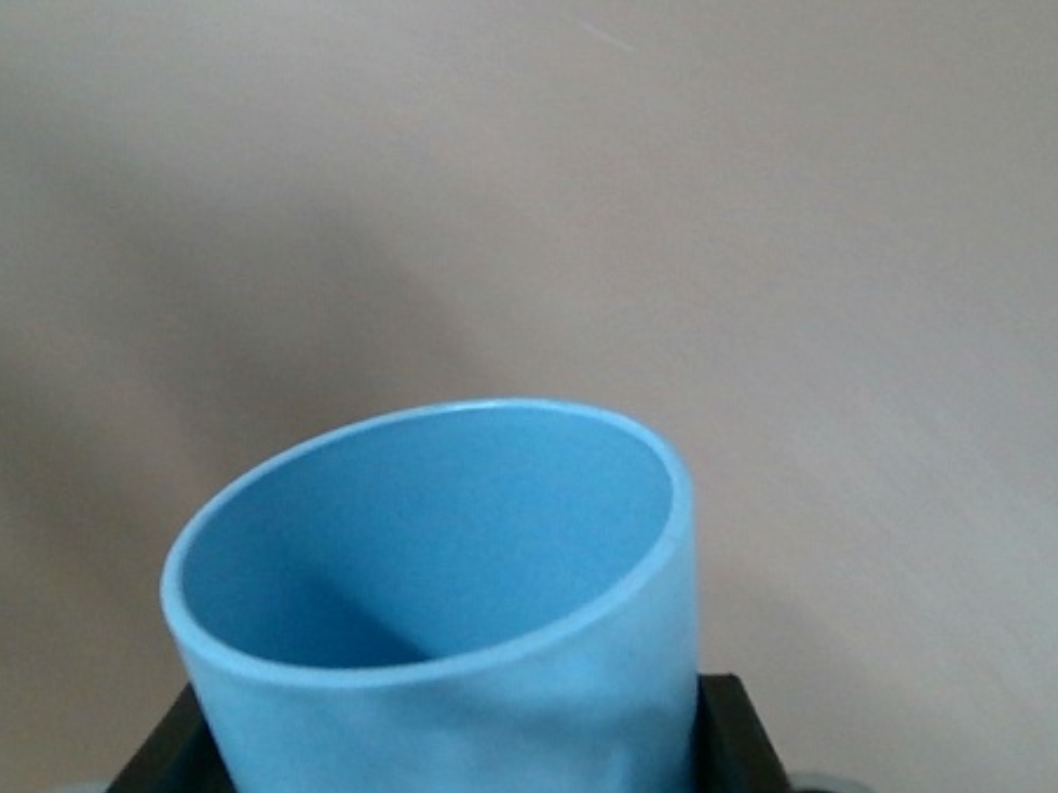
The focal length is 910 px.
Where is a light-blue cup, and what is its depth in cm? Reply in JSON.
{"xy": [432, 613], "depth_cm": 18.7}
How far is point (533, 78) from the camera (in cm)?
31.7
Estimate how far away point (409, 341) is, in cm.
32.6
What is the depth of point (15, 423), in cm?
34.1
